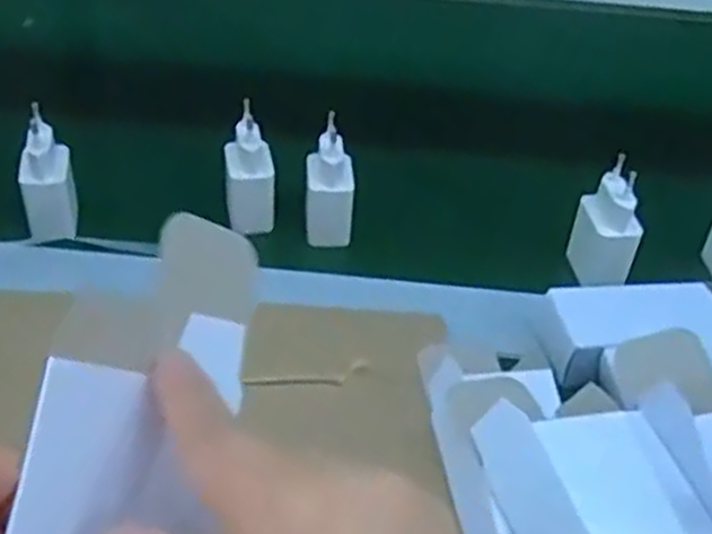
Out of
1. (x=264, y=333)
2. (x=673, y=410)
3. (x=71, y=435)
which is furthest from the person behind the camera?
(x=264, y=333)

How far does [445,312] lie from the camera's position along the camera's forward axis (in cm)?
50.9

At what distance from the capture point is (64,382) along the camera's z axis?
216 millimetres

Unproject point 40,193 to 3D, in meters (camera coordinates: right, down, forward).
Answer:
(-0.190, -0.044, 0.538)

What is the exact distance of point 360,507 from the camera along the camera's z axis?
19.2cm

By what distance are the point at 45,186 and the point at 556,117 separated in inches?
19.27

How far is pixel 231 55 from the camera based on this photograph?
0.789 m

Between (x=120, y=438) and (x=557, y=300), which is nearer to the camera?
(x=120, y=438)

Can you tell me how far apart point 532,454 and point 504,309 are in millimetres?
157

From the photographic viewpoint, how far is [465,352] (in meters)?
0.482

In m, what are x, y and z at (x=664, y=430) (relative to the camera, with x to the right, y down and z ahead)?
(0.134, 0.071, 0.396)

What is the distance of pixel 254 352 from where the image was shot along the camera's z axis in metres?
0.441

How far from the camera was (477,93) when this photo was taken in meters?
0.829

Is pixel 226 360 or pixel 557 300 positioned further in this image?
pixel 557 300

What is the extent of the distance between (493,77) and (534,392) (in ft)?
1.538

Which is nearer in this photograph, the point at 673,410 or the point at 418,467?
the point at 673,410

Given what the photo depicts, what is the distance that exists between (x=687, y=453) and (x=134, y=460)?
25.1cm

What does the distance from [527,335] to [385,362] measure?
8.5cm

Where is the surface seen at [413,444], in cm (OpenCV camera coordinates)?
(3.0, 9.2, 46.8)

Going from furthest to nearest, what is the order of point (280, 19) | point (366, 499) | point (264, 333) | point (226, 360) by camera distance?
point (280, 19)
point (264, 333)
point (226, 360)
point (366, 499)

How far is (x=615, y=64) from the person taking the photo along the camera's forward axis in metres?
0.820

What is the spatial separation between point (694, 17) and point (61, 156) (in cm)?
57.9

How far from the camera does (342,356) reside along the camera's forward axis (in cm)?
46.4
